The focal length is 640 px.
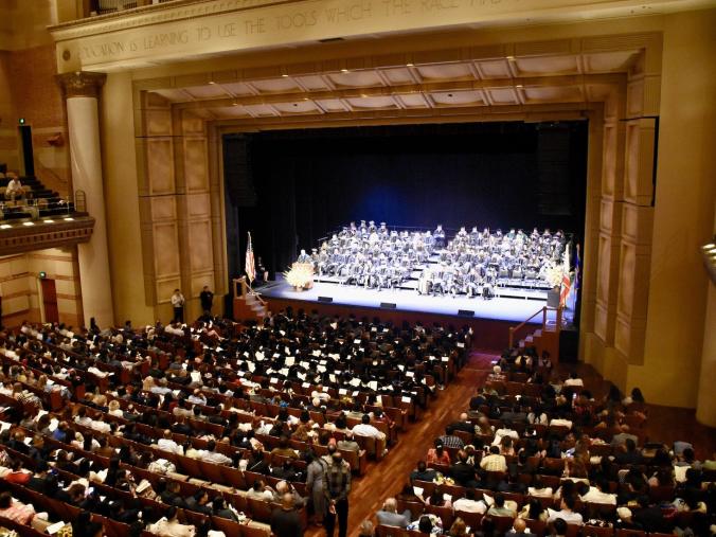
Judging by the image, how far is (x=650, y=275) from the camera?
11.8 meters

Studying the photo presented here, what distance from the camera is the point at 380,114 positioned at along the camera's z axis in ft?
55.2

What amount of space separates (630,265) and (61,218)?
47.3 feet

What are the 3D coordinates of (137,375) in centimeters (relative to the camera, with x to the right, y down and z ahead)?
(-423, 205, 1231)

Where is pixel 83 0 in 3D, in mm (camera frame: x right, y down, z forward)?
(-7703, -7510, 18000)

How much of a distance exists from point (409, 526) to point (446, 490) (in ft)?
2.70

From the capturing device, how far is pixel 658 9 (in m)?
11.1

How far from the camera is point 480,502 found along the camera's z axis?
7180 mm

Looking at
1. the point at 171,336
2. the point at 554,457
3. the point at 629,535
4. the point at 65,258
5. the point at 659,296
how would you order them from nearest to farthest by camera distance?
the point at 629,535 < the point at 554,457 < the point at 659,296 < the point at 171,336 < the point at 65,258

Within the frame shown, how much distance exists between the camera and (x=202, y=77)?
16.1m

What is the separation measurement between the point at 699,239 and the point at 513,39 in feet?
16.7

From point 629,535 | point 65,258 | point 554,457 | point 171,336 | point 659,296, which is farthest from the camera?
point 65,258

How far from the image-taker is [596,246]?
1469 centimetres

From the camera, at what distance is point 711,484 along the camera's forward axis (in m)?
7.23

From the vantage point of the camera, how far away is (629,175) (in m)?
12.7

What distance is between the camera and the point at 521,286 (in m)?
18.8

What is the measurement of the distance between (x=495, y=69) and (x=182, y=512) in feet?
34.2

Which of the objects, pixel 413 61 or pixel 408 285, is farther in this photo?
pixel 408 285

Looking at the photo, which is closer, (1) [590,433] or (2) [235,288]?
(1) [590,433]

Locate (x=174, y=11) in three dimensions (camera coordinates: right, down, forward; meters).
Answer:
(-4.35, -6.09, 15.20)

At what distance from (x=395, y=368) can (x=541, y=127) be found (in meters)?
6.91

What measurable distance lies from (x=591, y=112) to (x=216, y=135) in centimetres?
1072

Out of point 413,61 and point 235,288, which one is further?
point 235,288
